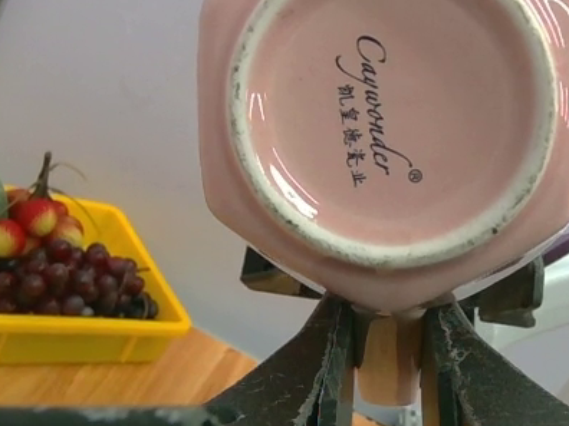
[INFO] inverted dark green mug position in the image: no inverted dark green mug in this image
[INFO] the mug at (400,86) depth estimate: 88 mm
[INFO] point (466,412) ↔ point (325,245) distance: 32 mm
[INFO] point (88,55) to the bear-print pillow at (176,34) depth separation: not in view
